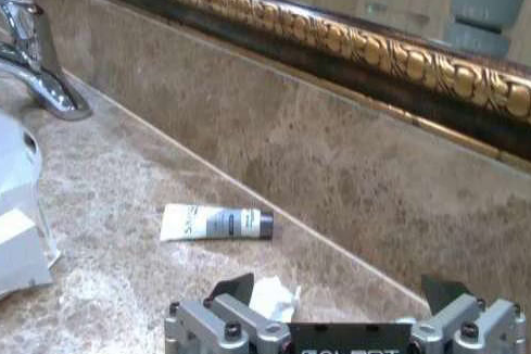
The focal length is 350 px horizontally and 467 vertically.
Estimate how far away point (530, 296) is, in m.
0.283
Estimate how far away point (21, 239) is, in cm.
28.1
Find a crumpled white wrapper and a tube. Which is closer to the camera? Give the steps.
Crumpled white wrapper: pixel (274, 296), depth ≈ 31.5 cm
Tube: pixel (216, 224), depth ≈ 36.8 cm
Compare the depths: 31.5 < 36.8
Closer: crumpled white wrapper
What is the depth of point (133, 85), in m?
0.546
